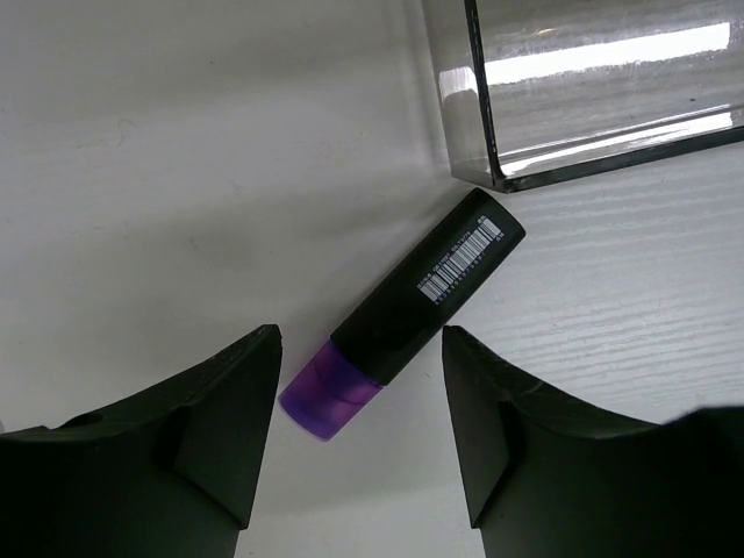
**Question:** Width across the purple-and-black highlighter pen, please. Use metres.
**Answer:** 0.025

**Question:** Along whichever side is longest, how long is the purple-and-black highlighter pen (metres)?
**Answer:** 0.103

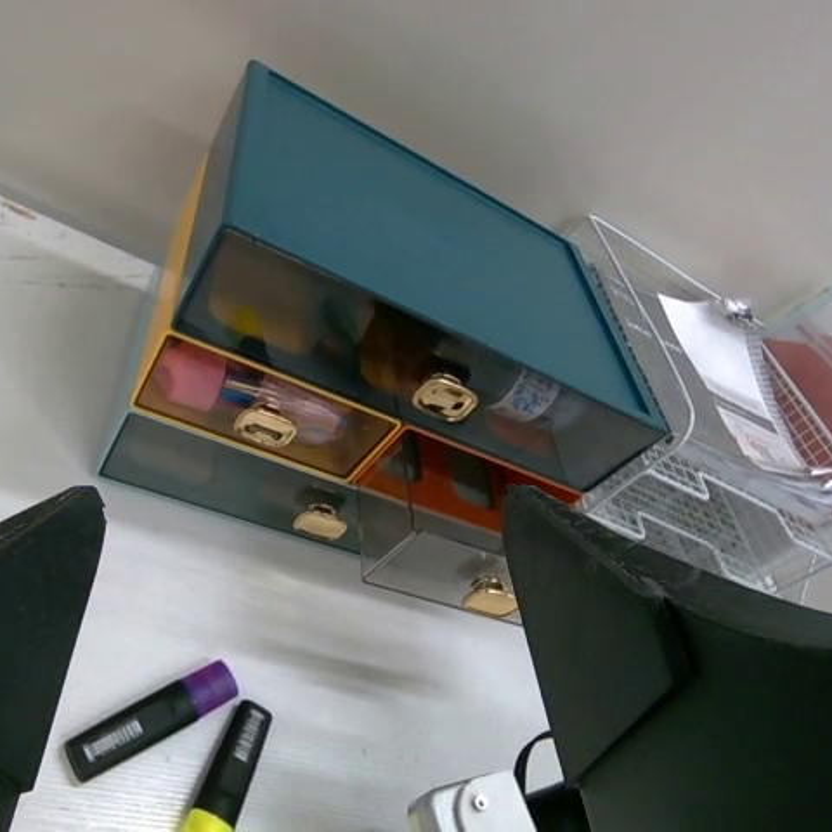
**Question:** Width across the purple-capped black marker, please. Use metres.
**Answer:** 0.025

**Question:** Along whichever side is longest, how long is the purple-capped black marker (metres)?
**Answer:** 0.105

